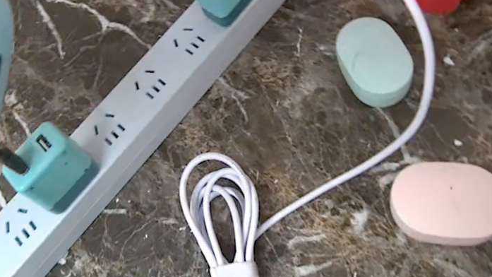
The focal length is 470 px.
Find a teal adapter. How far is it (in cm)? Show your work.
Pixel: (59, 174)
Opposite edges: (22, 145), (77, 194)
Size in the image = √((77 - 22)² + (194 - 145)²) = 74 px
Real size ≈ 4.8 cm
Depth = focal length × real size / size in the image = 470 × 4.8 / 74 = 30.5 cm
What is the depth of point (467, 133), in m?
0.301
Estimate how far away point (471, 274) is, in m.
0.266
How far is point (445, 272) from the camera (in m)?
0.270
